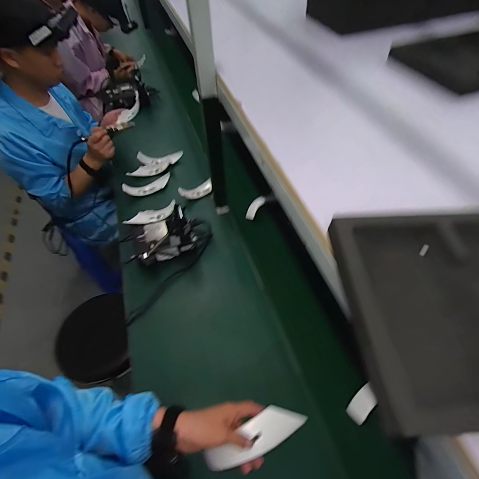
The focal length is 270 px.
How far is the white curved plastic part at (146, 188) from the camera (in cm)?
103.8
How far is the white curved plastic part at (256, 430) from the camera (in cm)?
44.2
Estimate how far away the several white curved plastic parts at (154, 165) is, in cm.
112.2
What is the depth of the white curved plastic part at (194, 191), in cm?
102.3
